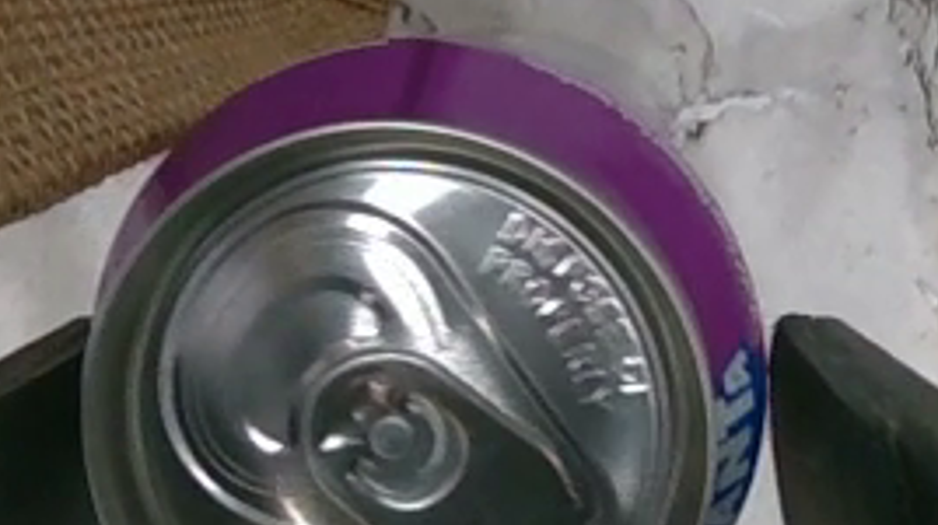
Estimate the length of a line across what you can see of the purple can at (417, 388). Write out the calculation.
Actual size ≈ 5.9 cm
Edges: (85, 388), (764, 388)
Size in pixels = 764 − 85 = 679 px
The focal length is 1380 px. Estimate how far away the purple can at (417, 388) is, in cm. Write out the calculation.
Distance from the camera = focal length × actual size ÷ size in pixels = 1380 × 5.9 ÷ 679 = 12.0 cm
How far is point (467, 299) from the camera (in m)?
0.114
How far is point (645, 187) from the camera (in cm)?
11.8
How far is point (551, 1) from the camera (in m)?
0.222
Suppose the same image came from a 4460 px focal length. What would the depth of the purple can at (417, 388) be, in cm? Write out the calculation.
Distance from the camera = focal length × actual size ÷ size in pixels = 4460 × 5.9 ÷ 679 = 38.8 cm
